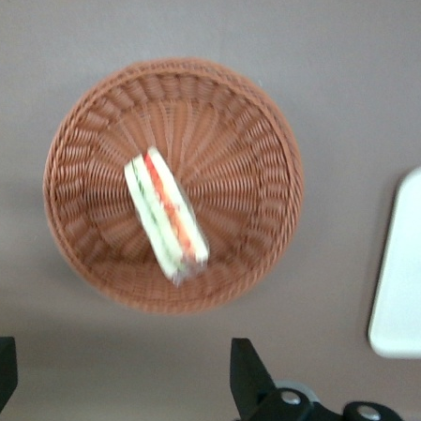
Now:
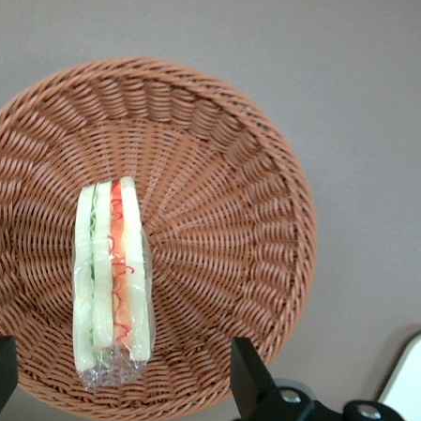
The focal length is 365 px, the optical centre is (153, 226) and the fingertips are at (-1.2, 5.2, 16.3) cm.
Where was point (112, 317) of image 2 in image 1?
[176, 239]
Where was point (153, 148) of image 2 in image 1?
[160, 121]
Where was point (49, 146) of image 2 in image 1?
[90, 147]
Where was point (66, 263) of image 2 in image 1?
[131, 221]
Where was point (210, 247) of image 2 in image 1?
[226, 175]
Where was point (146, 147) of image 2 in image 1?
[156, 122]
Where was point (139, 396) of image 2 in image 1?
[211, 286]
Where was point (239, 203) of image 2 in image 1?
[236, 135]
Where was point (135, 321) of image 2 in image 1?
[191, 237]
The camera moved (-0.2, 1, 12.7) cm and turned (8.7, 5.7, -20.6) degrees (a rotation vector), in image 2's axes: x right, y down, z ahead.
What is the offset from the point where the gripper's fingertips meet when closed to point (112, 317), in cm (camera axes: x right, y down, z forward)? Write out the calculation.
Same point in image 1: (176, 239)
Lens distortion: small
Corrected for the turn = (176, 239) rotated by (-8.7, -5.7, 20.6) degrees = (124, 295)
Shift in y = 295 - 317 = -22 px
Pixels from centre = 295 - 226 = 69 px
Depth = (focal length * move down - pixels from centre * move ahead) / shift = (365 * 1 - 69 * 12.7) / (-22) = (365 - 876.3) / (-22) = -511.3 / (-22) = 23.2 cm
Right of the camera = (x - centre x) * depth / focal length = (112 - 153) * 23.2 / 365 = -2.6 cm
Down from the camera = (y - centre y) * depth / focal length = (317 - 226) * 23.2 / 365 = 5.8 cm
Offset = (right, down, depth) - fingertips = (-2.6, 5.8, 23.2) - (-1.2, 5.2, 16.3) = (-1.4, 0.6, 6.9) cm
Is that point where the fingertips would close? no
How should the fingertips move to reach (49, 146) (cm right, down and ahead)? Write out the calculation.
Same point in image 1: (90, 147)
Lens distortion: small
Corrected for the turn = (90, 147) rotated by (-8.7, -5.7, 20.6) degrees = (77, 178)
Shift in y = 178 - 146 = 32 px
Pixels from centre = 178 - 226 = -48 px
Depth = (focal length * move down - pixels from centre * move ahead) / shift = (365 * 1 - (-48) * 12.7) / 32 = (365 - (-609.6)) / 32 = 974.6 / 32 = 30.5 cm
Right of the camera = (x - centre x) * depth / focal length = (49 - 153) * 30.5 / 365 = -8.7 cm
Down from the camera = (y - centre y) * depth / focal length = (146 - 226) * 30.5 / 365 = -6.7 cm
Offset = (right, down, depth) - fingertips = (-8.7, -6.7, 30.5) - (-1.2, 5.2, 16.3) = (-7.5, -11.9, 14.2) cm
Is that point where the fingertips would close? no
